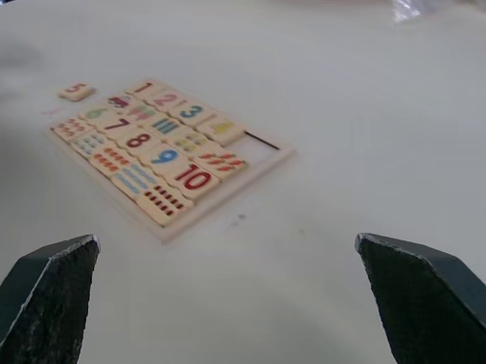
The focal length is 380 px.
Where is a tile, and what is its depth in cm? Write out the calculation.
Location: (163, 201)
Opposite edges: (150, 216), (176, 190)
Size in the image = √((176 - 150)² + (216 - 190)²) = 37 px
Real size ≈ 2.7 cm
Depth = focal length × real size / size in the image = 380 × 2.7 / 37 = 27.7 cm
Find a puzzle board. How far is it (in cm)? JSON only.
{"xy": [169, 155], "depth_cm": 29.9}
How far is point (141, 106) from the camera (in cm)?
35.9
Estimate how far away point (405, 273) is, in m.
0.079
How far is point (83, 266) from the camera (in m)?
0.092
